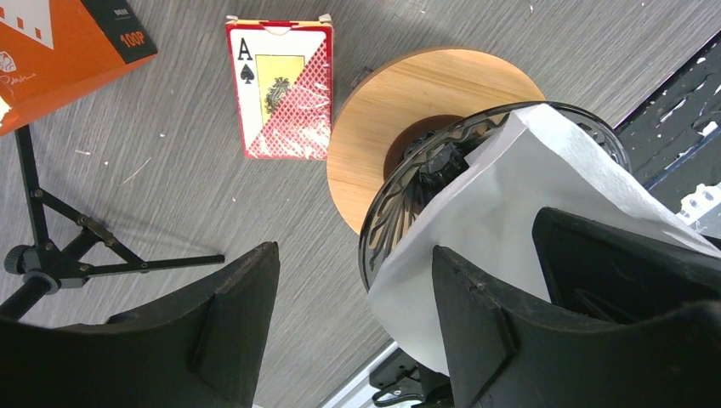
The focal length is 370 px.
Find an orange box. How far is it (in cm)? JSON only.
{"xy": [73, 42], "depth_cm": 17.9}
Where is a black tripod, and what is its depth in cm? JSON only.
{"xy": [51, 268], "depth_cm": 26.1}
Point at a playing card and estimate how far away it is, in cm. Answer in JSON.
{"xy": [281, 53], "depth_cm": 23.2}
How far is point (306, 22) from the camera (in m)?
0.22
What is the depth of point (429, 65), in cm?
16.7
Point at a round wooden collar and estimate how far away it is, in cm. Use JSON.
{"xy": [441, 84], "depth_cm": 17.1}
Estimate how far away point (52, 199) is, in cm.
27.6
